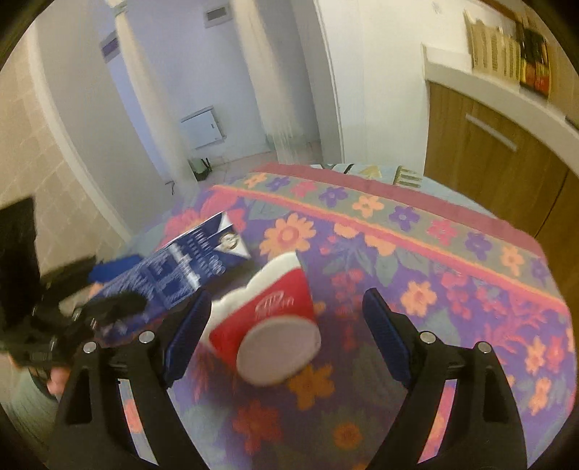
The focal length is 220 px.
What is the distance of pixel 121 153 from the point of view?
619 mm

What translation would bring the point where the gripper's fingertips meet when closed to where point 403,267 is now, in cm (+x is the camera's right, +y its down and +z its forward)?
(8.5, -1.2, 2.1)

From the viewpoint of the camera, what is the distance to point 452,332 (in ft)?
0.348

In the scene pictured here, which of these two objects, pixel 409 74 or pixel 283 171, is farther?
pixel 409 74

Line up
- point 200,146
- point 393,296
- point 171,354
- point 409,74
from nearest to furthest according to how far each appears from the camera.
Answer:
point 171,354
point 393,296
point 409,74
point 200,146

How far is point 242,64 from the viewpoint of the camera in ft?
4.471

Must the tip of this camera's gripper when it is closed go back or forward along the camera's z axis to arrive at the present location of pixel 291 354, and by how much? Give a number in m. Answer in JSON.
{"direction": "back", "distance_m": 0.021}

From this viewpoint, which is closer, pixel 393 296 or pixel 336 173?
pixel 393 296

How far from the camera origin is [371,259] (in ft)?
0.537

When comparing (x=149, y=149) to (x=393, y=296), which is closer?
(x=393, y=296)

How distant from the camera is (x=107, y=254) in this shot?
0.570 m

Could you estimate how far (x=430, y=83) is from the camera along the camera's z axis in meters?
0.359

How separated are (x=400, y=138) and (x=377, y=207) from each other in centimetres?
41.8

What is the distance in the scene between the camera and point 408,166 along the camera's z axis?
549 millimetres

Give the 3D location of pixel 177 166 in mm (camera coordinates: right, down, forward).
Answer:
(-452, -280, 798)

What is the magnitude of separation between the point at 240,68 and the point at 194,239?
6.092 feet

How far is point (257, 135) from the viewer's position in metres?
1.849

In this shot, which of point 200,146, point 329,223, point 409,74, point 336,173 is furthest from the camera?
point 200,146

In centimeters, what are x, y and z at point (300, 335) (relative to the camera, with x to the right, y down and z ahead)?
(0.6, 5.2, 10.7)

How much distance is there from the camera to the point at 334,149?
1.924 ft

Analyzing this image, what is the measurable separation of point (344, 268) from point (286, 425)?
4.72 inches

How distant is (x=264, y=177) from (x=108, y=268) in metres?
0.215

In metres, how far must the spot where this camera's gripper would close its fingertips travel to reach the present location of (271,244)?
0.078

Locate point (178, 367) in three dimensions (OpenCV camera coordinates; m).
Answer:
(-0.041, 0.049, 0.065)

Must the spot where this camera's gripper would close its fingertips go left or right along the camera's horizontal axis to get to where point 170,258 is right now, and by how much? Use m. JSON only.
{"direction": "left", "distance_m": 0.076}

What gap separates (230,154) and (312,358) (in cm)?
208.6

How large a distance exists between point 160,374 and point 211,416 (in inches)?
3.63
